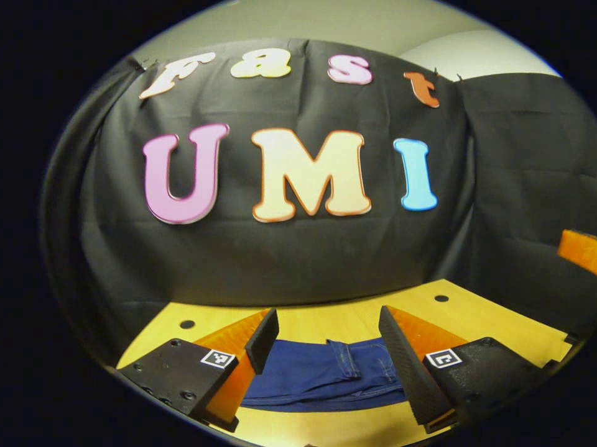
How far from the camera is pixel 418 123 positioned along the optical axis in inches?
21.43

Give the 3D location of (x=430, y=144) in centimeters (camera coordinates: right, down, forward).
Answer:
(45.8, -33.3, 54.9)

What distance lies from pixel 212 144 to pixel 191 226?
0.831 ft

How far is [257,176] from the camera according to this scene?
492 mm

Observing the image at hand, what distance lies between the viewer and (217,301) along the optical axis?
52.9 centimetres

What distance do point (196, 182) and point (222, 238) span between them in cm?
18.4

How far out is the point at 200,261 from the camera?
49.1 centimetres

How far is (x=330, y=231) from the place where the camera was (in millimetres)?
515

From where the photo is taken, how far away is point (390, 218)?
531 millimetres

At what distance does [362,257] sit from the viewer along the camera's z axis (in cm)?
53.3

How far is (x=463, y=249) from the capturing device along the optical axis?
580 millimetres

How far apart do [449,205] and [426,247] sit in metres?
0.202

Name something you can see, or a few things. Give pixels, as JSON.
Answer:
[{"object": "blue jeans", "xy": [325, 375]}, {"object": "wooden table", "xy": [492, 323]}]

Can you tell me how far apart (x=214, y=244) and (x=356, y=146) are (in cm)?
49.2

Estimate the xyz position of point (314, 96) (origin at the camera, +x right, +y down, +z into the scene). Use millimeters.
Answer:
(31, -455, 508)
